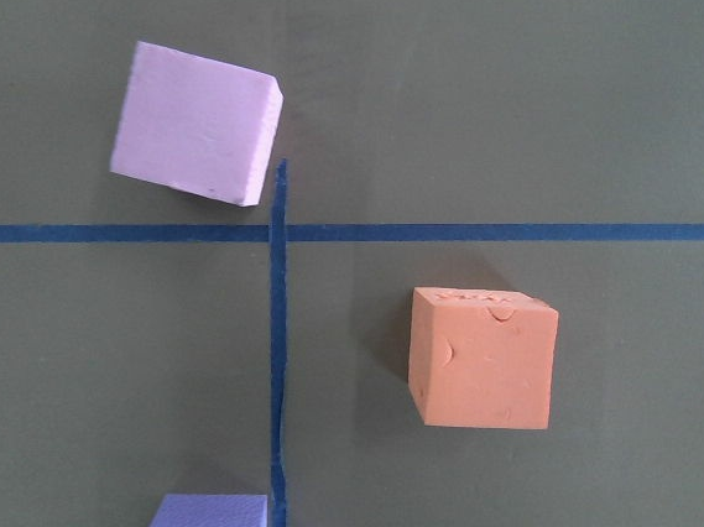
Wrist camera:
Prompt: Can you tell how far point (316, 307) is from the camera? [inches]
Response: 13.0

Prompt: how far away is point (145, 512) from the camera in this shot
[inches]
Response: 13.3

Prompt: Could you check if point (57, 465) is closer to the camera than 22 in? (yes/no)
Response: yes

Prompt: Point (454, 351) is how far from the camera? [inches]
Response: 10.8

Prompt: What depth does the camera see point (570, 511) at? [inches]
Response: 13.9

Prompt: please estimate depth for point (233, 353)
[inches]
Response: 13.0

Prompt: How much distance separates the camera from point (577, 78)? [inches]
Response: 12.8

